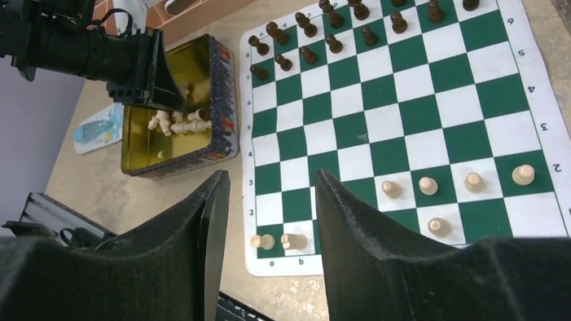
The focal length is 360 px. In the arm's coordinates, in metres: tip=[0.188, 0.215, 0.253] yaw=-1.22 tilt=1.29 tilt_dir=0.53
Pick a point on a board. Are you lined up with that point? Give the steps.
Board: at (419, 106)
Where the gripper would land if it went straight down: (402, 227)
Error right in the picture: about 0.033 m
Error up in the picture: about 0.121 m
Picture right, in the arm's axes = (cos(yaw), sin(yaw)) = (cos(-1.22), sin(-1.22)) = (0.344, -0.939)
Picture up, in the arm's axes = (-sin(yaw), cos(yaw)) = (0.939, 0.344)
Move = error right * picture right + error up * picture up = 0.033 * (0.344, -0.939) + 0.121 * (0.939, 0.344) = (0.125, 0.011) m
Target = tip + move = (0.188, 0.215) + (0.125, 0.011) = (0.313, 0.226) m
Distance to move = sqrt(0.125^2 + 0.011^2) = 0.125 m
Lined up (within 0.02 m)? 0.125 >= 0.02, so no
